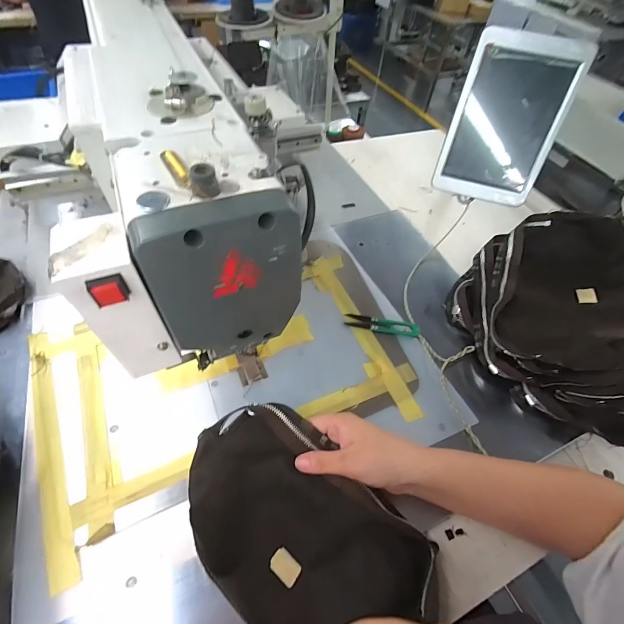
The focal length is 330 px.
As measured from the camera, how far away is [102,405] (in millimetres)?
385

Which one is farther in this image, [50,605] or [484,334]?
[484,334]

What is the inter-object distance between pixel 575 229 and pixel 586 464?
31.5 centimetres

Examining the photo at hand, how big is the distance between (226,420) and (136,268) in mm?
182

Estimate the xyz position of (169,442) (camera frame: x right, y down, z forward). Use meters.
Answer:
(-0.159, 0.145, 0.372)

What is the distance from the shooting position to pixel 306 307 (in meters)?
0.49

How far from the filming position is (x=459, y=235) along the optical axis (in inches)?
25.51

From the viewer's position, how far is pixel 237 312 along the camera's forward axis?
0.28 m

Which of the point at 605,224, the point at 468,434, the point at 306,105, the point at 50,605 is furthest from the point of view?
the point at 306,105

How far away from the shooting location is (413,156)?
0.77 meters

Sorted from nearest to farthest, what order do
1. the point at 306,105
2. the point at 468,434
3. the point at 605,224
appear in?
1. the point at 468,434
2. the point at 605,224
3. the point at 306,105

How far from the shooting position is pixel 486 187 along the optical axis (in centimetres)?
53.9

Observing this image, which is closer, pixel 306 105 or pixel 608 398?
pixel 608 398

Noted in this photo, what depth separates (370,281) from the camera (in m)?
0.53

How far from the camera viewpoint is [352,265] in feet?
1.77

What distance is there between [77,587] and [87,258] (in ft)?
0.99

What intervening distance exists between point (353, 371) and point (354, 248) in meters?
0.24

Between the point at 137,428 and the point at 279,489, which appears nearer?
the point at 279,489

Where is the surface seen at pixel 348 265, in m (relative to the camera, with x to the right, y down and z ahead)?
(0.059, -0.076, 0.542)

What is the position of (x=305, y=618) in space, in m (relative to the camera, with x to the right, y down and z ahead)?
(-0.006, 0.263, 0.287)

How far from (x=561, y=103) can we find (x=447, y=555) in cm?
59.7

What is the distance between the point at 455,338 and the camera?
0.48 meters

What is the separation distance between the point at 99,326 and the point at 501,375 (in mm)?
437
